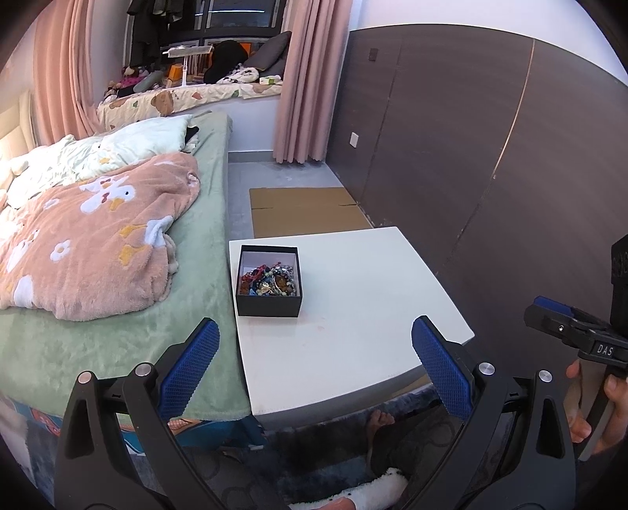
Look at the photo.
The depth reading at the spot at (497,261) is 65.1 cm.
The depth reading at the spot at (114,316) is 32.1 cm.
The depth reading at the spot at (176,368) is 7.0 cm.
